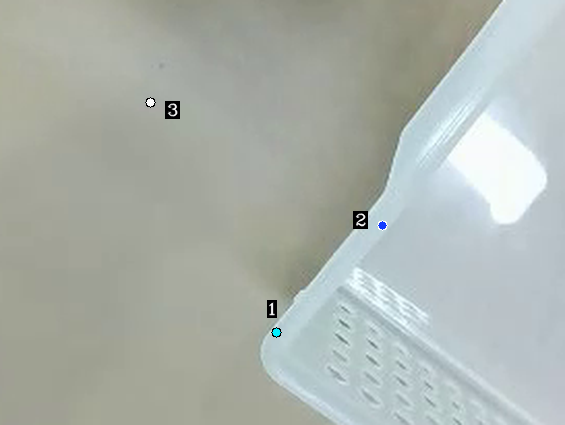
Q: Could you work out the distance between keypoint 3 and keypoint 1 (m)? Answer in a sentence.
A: Measured in 3D, the distance from keypoint 3 to keypoint 1 is 0.105 m.
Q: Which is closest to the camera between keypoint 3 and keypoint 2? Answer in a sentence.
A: Of keypoint 3 and keypoint 2, the lower depth value goes to keypoint 2.
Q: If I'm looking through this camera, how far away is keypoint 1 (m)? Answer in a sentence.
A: From the viewpoint of this photo, keypoint 1 is 0.195 m away.
